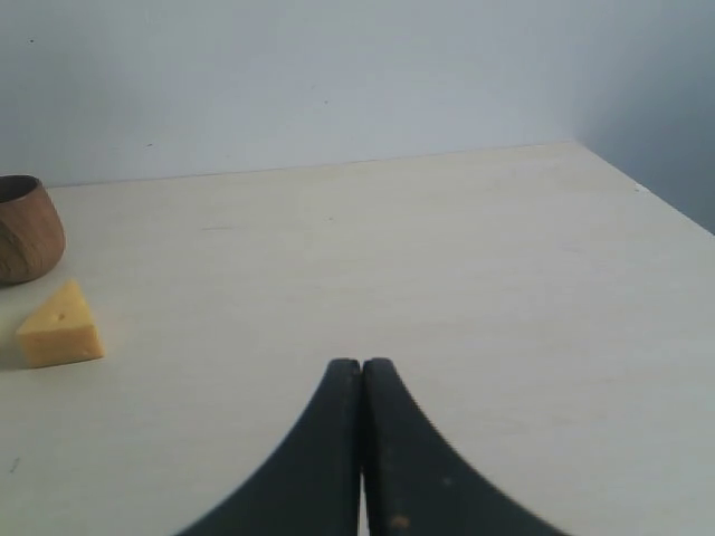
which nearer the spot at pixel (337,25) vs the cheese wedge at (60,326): The cheese wedge at (60,326)
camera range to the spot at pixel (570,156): 70.2 cm
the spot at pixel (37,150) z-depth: 63.6 cm
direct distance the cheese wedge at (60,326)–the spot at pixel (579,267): 41.1 cm
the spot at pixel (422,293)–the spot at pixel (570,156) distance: 36.2 cm
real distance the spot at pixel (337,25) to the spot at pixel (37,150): 37.1 cm
